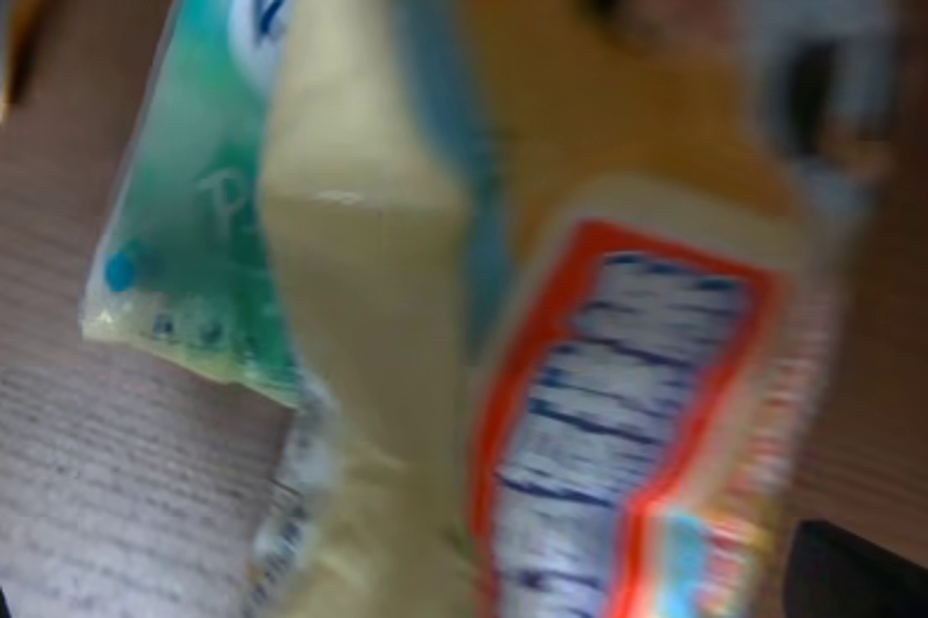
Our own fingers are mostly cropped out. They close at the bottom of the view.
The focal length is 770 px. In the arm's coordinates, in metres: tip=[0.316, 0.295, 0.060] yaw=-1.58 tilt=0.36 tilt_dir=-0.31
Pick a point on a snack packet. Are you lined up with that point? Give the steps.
Snack packet: pixel (182, 301)
Where the gripper would land: (354, 551)
Error right in the picture ≈ -0.027 m
Error up in the picture ≈ 0.038 m
Picture right, in the arm's axes = (cos(yaw), sin(yaw)) = (cos(-1.58), sin(-1.58)) = (-0.009, -1.000)
Picture up, in the arm's axes = (-sin(yaw), cos(yaw)) = (1.000, -0.009)
Move = error right × picture right + error up × picture up = -0.027 × (-0.009, -1.000) + 0.038 × (1.000, -0.009) = (0.038, 0.027) m
New position = tip + move = (0.316, 0.295) + (0.038, 0.027) = (0.354, 0.322) m
Length of the move = √(0.038² + 0.027²) = 0.047 m
Lined up (within 0.02 m)? 0.047 ≥ 0.02, so no
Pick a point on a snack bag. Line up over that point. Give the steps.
Snack bag: pixel (574, 151)
Where the gripper would land: (354, 551)
Error right in the picture ≈ 0.033 m
Error up in the picture ≈ 0.061 m
Picture right, in the arm's axes = (cos(yaw), sin(yaw)) = (cos(-1.58), sin(-1.58)) = (-0.009, -1.000)
Picture up, in the arm's axes = (-sin(yaw), cos(yaw)) = (1.000, -0.009)
Move = error right × picture right + error up × picture up = 0.033 × (-0.009, -1.000) + 0.061 × (1.000, -0.009) = (0.061, -0.034) m
New position = tip + move = (0.316, 0.295) + (0.061, -0.034) = (0.377, 0.261) m
Length of the move = √(0.061² + (-0.034)²) = 0.070 m
Already lined up (within 0.02 m)? 0.070 ≥ 0.02, so no
